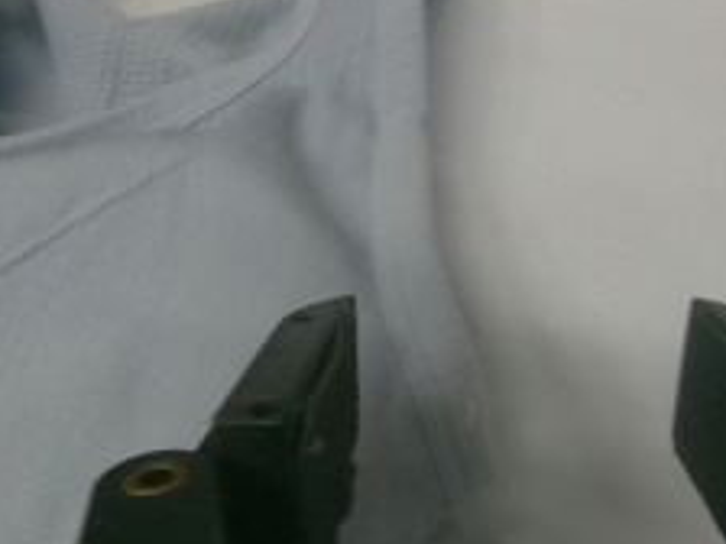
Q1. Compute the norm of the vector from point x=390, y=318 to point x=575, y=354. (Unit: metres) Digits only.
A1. 0.046

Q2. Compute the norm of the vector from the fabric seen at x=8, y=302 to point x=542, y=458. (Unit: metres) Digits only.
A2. 0.147

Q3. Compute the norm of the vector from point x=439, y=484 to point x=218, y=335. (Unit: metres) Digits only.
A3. 0.068

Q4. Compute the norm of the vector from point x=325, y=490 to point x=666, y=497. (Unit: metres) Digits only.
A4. 0.096

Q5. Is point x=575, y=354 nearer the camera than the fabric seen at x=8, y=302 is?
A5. yes

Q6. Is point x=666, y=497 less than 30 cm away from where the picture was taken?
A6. yes

